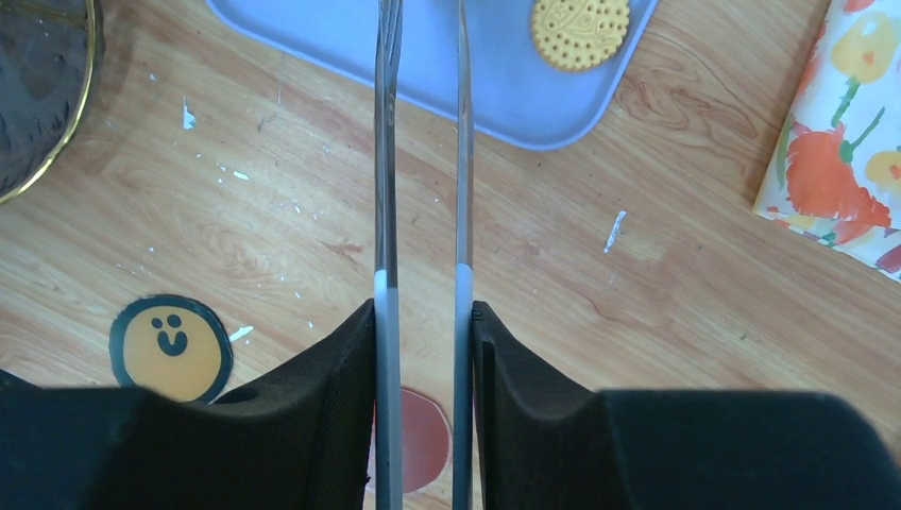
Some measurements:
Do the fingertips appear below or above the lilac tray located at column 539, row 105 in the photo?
Below
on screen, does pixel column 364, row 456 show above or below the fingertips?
Below
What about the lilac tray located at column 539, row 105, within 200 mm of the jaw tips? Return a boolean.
True
